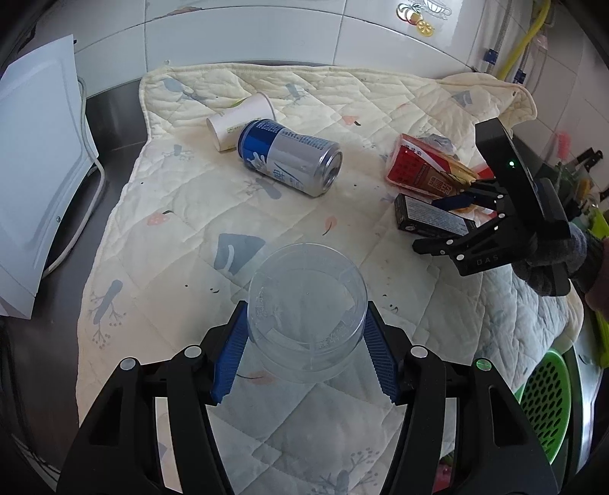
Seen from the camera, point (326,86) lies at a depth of 327 mm.
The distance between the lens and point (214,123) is 252 mm.
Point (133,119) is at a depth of 280 mm.
